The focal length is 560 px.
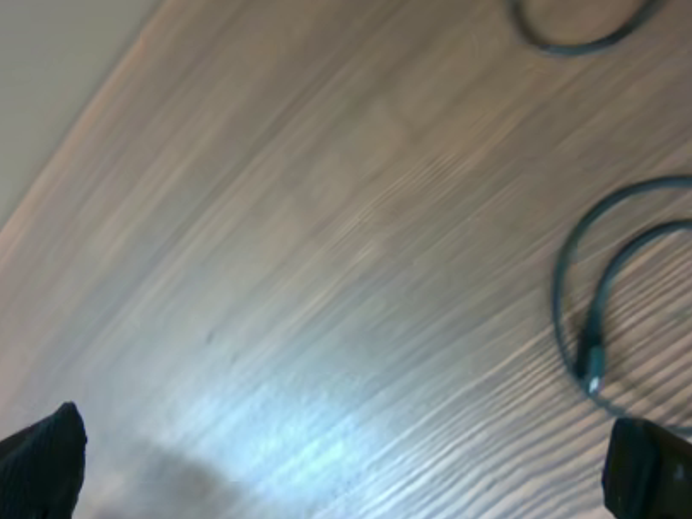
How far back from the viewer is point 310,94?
0.477m

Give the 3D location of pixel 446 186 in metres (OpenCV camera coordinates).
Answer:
(0.075, -0.054, 0.407)

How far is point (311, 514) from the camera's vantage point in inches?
17.68

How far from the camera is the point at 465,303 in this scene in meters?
0.395

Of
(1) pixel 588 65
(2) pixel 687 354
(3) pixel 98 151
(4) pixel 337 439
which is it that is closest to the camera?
(2) pixel 687 354

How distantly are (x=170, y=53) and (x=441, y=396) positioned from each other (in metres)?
0.439

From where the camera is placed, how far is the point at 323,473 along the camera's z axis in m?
0.446

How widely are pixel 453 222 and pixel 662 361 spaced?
0.160 metres

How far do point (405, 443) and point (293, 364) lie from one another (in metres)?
0.115

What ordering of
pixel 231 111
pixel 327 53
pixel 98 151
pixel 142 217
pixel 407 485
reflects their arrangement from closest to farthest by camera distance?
1. pixel 407 485
2. pixel 327 53
3. pixel 231 111
4. pixel 142 217
5. pixel 98 151

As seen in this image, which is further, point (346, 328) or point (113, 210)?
point (113, 210)

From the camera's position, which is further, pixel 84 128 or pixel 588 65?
pixel 84 128

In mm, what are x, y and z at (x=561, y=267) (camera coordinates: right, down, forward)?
(142, 5, 363)

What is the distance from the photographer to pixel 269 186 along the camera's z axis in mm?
494

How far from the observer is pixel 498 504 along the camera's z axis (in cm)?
37.5

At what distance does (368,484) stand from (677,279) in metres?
0.260

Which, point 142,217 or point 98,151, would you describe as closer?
point 142,217

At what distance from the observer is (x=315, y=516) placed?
0.448 m

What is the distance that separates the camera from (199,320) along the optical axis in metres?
0.526

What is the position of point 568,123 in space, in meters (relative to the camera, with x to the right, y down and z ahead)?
(0.149, -0.091, 0.366)

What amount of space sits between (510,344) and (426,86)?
0.663 feet

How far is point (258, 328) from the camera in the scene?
1.605 ft

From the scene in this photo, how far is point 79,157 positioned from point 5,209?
0.474ft
